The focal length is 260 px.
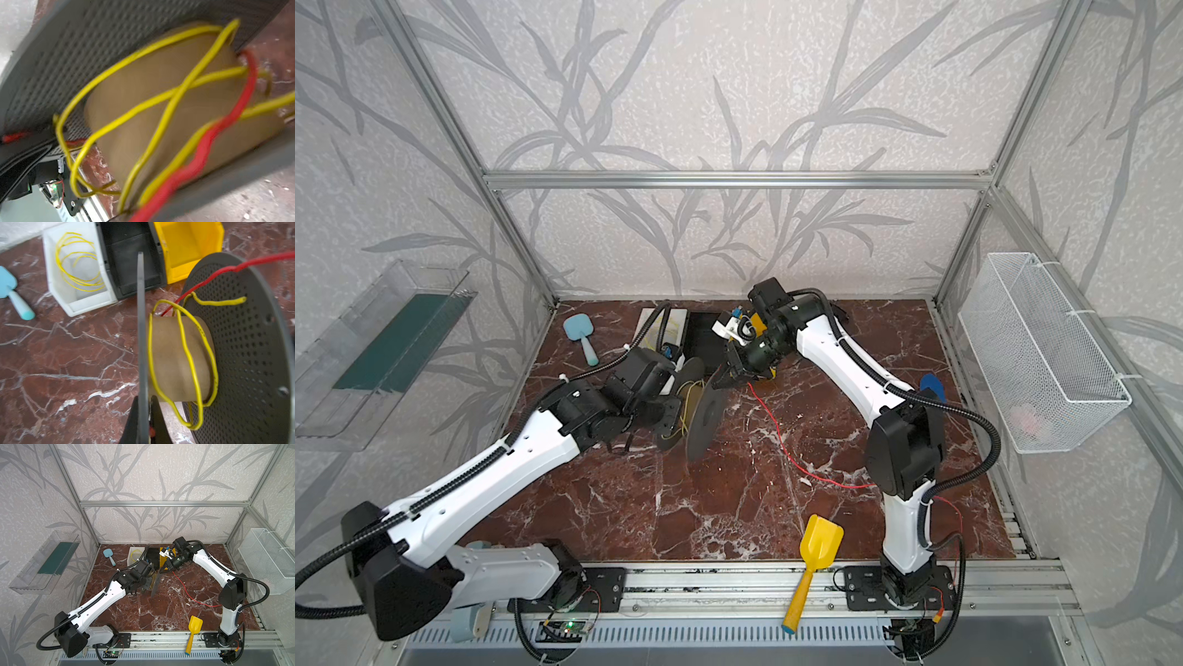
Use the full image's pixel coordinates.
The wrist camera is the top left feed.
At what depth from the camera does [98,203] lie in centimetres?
43.8

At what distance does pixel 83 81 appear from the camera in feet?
0.386

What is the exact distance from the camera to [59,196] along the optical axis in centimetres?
50.3

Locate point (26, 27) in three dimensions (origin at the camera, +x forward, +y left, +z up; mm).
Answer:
(627, 306, 199)

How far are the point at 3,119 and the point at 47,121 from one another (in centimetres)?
2.7

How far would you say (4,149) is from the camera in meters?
0.120

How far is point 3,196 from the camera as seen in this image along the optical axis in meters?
0.148

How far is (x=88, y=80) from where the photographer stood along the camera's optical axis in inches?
4.69

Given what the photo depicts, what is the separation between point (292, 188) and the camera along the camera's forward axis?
0.887ft

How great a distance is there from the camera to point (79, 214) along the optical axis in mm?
470

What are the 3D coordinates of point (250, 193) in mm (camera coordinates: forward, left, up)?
(291, -94, -76)
